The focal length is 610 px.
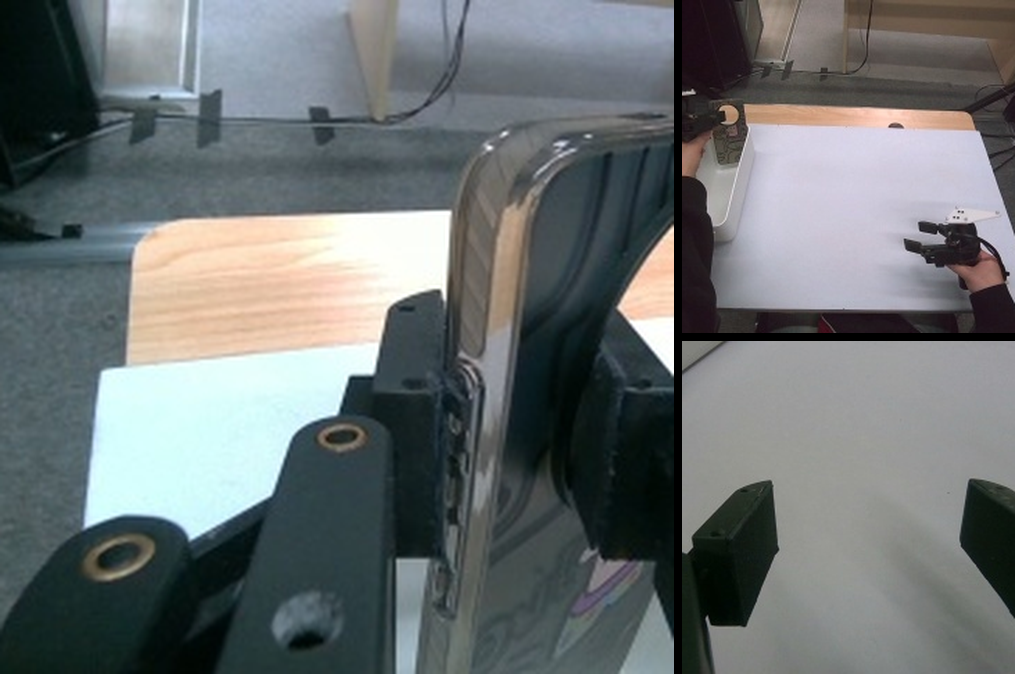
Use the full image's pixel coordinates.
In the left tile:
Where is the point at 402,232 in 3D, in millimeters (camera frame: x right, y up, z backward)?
(37, 58, -336)

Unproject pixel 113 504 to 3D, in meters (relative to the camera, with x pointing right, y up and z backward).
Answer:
(-0.074, -0.057, -0.222)

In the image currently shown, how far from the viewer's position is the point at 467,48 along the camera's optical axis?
179.1cm

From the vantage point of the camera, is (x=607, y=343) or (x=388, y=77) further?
(x=388, y=77)

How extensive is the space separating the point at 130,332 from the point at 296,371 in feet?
0.26

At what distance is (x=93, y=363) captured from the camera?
3.582ft

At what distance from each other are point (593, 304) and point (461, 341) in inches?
0.74

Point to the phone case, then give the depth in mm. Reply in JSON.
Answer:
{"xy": [543, 338], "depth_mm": 76}

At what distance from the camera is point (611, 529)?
0.08 meters

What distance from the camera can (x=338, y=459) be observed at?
7.2 centimetres

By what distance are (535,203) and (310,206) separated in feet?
4.30

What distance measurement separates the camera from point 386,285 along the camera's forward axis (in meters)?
0.31

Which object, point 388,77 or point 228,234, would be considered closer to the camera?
point 228,234

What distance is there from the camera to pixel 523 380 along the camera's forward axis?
0.08 metres

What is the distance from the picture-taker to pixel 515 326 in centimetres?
7.3

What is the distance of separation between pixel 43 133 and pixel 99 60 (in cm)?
25.0

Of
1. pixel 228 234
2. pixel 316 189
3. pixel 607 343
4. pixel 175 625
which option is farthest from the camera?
pixel 316 189

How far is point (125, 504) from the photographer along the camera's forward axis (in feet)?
0.73
